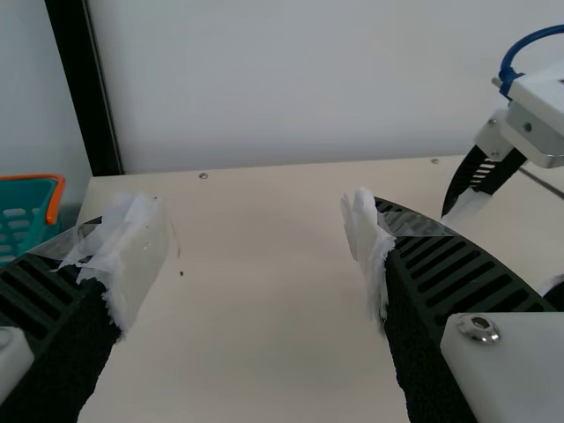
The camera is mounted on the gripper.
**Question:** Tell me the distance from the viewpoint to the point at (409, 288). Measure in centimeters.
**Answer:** 8 cm

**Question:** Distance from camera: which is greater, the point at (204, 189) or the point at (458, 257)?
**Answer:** The point at (204, 189)

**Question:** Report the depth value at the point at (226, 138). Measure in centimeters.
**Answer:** 60 cm

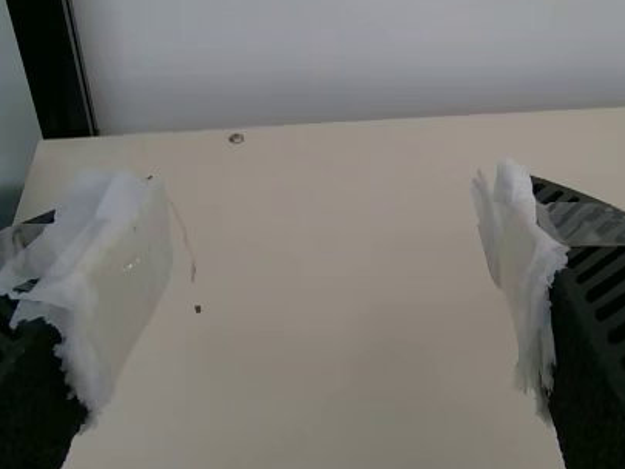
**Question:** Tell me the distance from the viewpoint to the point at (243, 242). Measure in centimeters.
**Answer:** 46 cm

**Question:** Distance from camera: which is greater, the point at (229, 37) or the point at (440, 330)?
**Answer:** The point at (229, 37)

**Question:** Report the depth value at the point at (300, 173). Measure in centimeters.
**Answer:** 52 cm

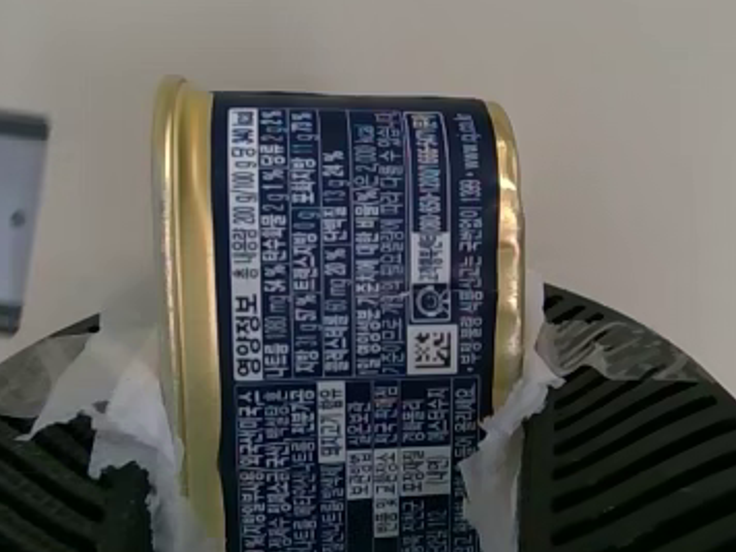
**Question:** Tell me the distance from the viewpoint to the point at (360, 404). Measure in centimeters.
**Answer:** 10 cm

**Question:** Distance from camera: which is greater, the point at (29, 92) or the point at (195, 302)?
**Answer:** The point at (29, 92)

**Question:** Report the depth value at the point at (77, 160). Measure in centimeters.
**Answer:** 23 cm

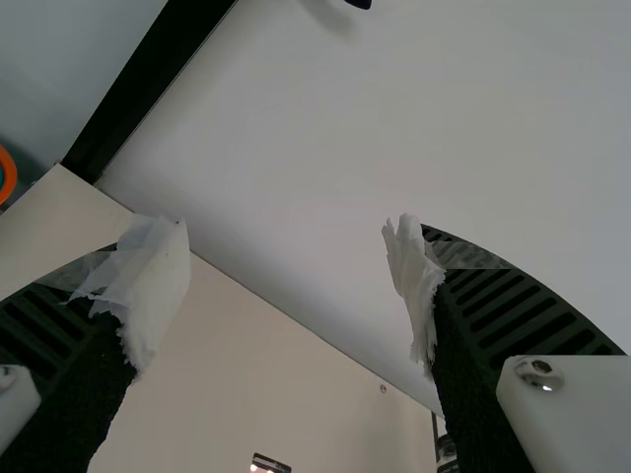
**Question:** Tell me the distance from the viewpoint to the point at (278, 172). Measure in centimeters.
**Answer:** 48 cm

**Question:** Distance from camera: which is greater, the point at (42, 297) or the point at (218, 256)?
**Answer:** The point at (218, 256)

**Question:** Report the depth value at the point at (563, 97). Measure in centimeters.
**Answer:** 38 cm

